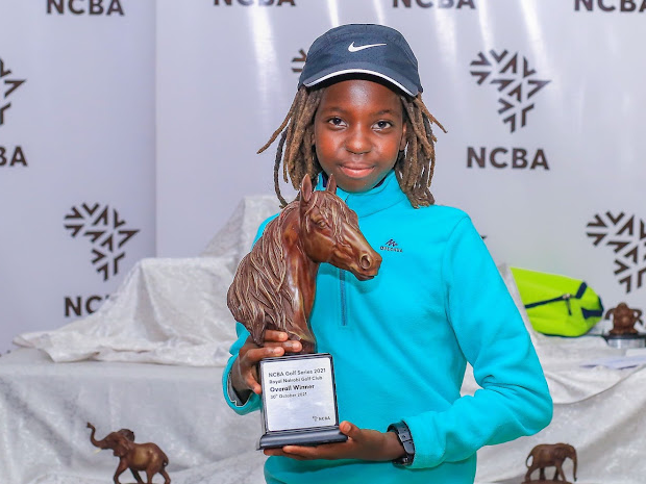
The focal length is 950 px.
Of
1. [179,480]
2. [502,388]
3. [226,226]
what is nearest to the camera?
[502,388]

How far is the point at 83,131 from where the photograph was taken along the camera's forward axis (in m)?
4.05

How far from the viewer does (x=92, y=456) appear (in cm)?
288

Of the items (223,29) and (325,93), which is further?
(223,29)

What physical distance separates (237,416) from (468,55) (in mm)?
1792

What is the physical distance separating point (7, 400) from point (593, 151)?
7.80 feet

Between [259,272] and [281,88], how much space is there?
2728 mm

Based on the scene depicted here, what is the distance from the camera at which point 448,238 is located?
1173 mm

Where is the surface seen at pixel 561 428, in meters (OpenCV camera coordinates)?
(0.73, 0.57, 2.88)

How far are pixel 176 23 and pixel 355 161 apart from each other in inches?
109

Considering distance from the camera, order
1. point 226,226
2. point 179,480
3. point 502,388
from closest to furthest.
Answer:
point 502,388 < point 179,480 < point 226,226

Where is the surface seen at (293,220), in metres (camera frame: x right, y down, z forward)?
(-0.04, -0.03, 1.15)

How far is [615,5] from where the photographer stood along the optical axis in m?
3.73

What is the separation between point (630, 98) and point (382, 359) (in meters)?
2.93

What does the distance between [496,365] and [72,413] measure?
202 centimetres

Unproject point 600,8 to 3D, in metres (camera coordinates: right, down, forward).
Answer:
(1.10, -0.92, 3.73)

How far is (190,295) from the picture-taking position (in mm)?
3246

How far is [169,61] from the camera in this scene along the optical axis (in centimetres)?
377

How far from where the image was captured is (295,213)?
1154mm

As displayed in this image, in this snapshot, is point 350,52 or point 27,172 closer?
point 350,52

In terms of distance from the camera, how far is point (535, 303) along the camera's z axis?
3477 millimetres

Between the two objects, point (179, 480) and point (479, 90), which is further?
point (479, 90)

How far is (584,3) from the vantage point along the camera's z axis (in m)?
3.74
